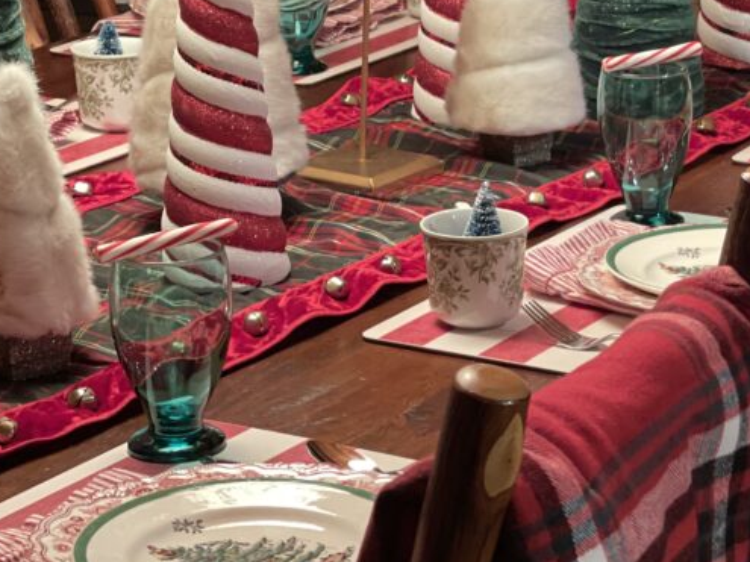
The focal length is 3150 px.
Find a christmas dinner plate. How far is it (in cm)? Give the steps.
Position in the image: (225, 543)
Edge pixels: (35, 549), (361, 530)
Size in the image = √((361 − 35)² + (549 − 530)²) = 327 px
Physical size ≈ 22.8 cm
Depth = focal length × physical size / size in the image = 3150 × 22.8 / 327 = 219.6 cm
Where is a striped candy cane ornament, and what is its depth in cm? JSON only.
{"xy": [218, 59], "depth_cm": 268.5}
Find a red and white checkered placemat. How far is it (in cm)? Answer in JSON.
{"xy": [532, 338], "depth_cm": 256.6}
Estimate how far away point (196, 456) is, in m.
2.336
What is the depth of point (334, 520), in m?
2.223
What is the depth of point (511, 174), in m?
2.969
